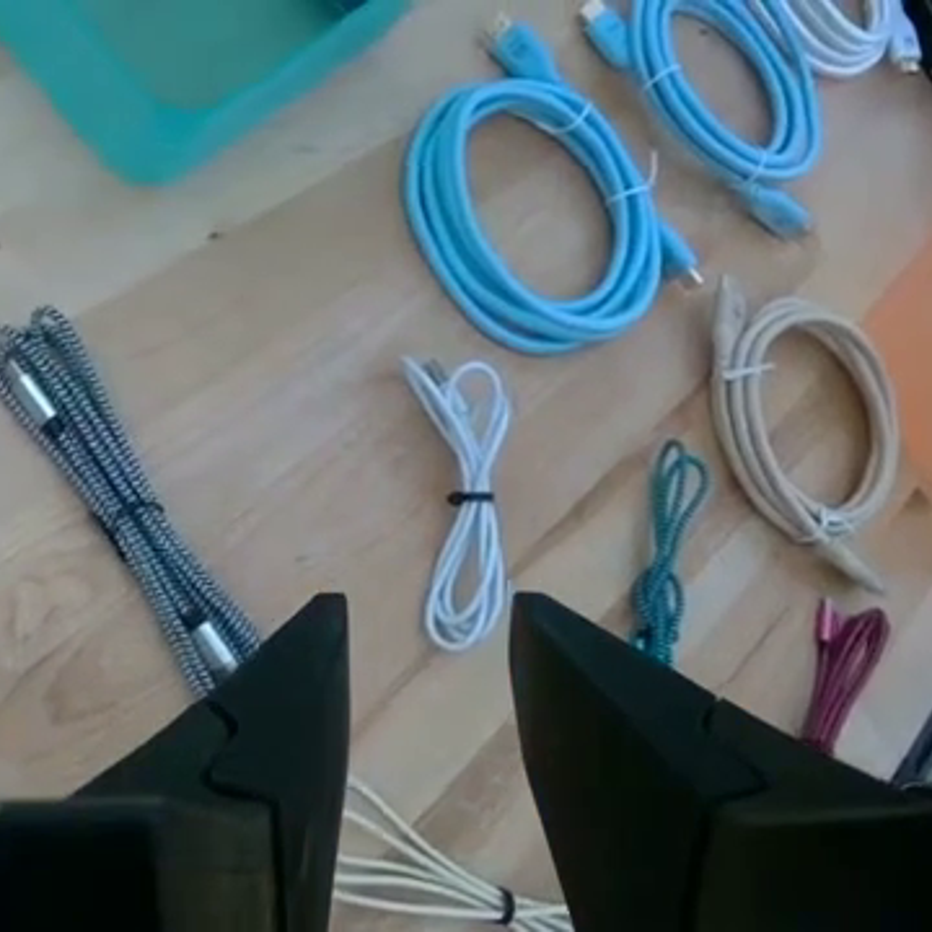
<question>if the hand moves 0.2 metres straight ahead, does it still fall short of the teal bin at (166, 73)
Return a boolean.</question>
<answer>true</answer>
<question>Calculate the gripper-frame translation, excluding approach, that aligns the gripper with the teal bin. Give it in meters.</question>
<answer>0.087 metres left, 0.093 metres up</answer>
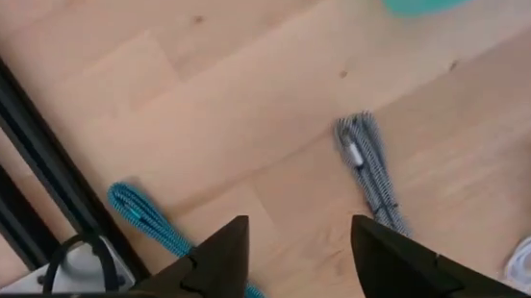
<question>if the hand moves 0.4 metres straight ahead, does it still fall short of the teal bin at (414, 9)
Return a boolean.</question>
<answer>false</answer>
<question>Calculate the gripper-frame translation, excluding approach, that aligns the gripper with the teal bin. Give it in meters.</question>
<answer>0.100 metres right, 0.092 metres up</answer>
